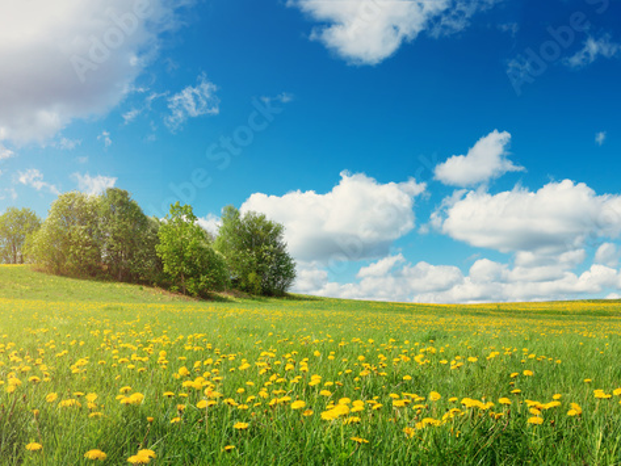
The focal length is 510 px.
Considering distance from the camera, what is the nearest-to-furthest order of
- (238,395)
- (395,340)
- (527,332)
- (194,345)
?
(238,395) < (194,345) < (395,340) < (527,332)

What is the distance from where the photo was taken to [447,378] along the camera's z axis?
18.7ft

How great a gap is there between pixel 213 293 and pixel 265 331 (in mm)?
47543

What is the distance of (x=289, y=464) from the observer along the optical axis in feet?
9.69

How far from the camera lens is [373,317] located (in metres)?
25.4

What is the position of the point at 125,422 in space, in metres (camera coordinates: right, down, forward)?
(-1.24, 1.26, 3.34)

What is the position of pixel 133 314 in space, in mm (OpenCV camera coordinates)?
(-6450, 2956, 18134)

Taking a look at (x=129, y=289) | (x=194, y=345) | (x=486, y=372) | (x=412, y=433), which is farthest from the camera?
(x=129, y=289)

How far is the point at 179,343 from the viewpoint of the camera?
26.8 ft

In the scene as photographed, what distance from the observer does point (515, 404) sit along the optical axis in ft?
14.2

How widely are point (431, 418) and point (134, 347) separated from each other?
14.7 ft

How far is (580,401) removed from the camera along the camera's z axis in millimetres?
4724

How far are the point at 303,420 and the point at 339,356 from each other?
3651 millimetres

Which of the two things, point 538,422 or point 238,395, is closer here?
point 538,422

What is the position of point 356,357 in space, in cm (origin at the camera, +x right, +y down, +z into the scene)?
(60, 172, 709)

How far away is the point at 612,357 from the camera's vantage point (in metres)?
8.08

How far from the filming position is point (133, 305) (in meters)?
29.4

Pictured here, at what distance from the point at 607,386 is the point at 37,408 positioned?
5.59 m

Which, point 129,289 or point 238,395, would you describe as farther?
point 129,289

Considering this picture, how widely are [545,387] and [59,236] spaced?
5772 cm

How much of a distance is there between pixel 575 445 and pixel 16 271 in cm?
5911

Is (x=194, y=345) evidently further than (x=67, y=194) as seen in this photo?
No

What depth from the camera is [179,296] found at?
52.4 m
